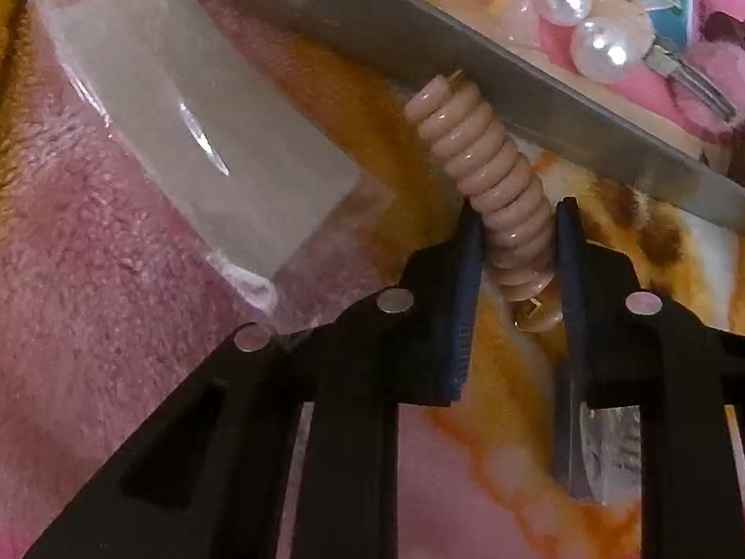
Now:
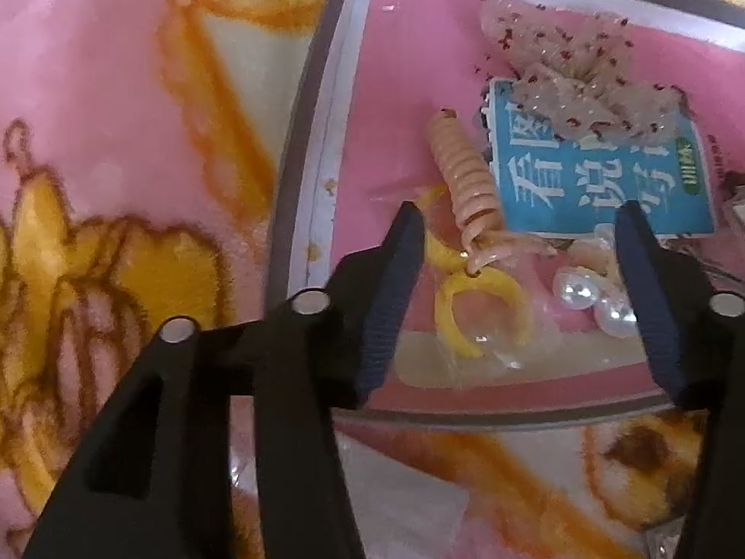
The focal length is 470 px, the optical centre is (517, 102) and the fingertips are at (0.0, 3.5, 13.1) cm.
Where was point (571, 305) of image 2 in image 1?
[553, 12]
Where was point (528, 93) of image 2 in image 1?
out of view
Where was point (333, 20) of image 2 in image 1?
out of view
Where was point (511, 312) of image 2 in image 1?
out of view
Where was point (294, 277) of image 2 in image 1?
out of view
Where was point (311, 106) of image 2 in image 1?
out of view
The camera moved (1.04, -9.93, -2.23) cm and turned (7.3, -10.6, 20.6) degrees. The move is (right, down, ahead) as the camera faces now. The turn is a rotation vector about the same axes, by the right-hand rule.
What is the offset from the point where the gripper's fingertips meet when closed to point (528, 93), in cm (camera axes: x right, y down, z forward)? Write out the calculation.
Same point in image 1: out of view, so can't triangulate
Depth by eye ≈ 21.3 cm
Right of the camera = (x - centre x) * depth / focal length = (528 - 517) * 21.3 / 470 = 0.5 cm
Down from the camera = (y - centre y) * depth / focal length = (93 - 102) * 21.3 / 470 = -0.4 cm
Offset = (right, down, depth) - fingertips = (0.5, -0.4, 21.3) - (0.0, 3.5, 13.1) = (0.5, -3.9, 8.2) cm
If I closed now, would that point be between the fingertips? no
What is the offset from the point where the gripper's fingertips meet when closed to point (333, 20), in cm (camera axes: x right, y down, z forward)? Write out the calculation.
Same point in image 1: out of view, so can't triangulate
Depth by eye ≈ 20.0 cm
Right of the camera ≈ -8.4 cm
Down from the camera ≈ -3.7 cm
Offset = (right, down, depth) - fingertips = (-8.4, -3.7, 20.0) - (0.0, 3.5, 13.1) = (-8.4, -7.2, 6.9) cm
If I closed now, would that point be between the fingertips? no
